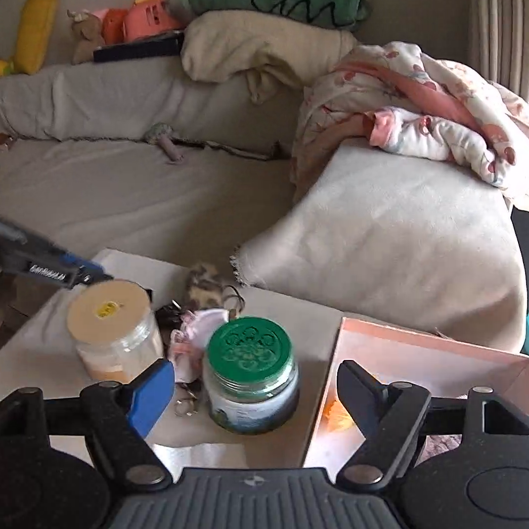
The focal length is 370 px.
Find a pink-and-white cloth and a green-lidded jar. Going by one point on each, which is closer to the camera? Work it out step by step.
Pink-and-white cloth: pixel (415, 104), depth ≈ 45.5 cm
Green-lidded jar: pixel (250, 368), depth ≈ 26.5 cm
Compare the depths: 26.5 < 45.5
Closer to the camera: green-lidded jar
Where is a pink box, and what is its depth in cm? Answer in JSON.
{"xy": [445, 365], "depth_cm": 31.0}
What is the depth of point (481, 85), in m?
0.452
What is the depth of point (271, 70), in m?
0.799
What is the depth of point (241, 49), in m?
0.772
